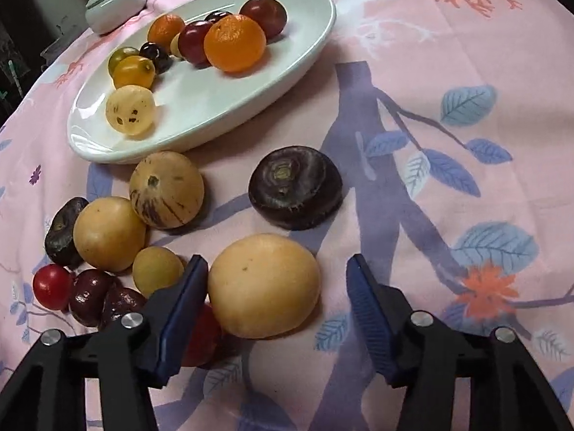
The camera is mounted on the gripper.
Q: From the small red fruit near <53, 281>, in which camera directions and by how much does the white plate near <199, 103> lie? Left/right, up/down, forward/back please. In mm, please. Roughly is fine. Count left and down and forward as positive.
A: [-76, -120, +78]
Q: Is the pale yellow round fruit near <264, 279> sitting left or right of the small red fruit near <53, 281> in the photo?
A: right
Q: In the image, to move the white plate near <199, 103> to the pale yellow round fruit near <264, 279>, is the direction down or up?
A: down
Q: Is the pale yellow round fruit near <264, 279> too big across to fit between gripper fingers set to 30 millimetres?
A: Yes
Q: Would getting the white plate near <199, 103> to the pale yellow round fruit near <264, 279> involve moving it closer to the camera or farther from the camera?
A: closer
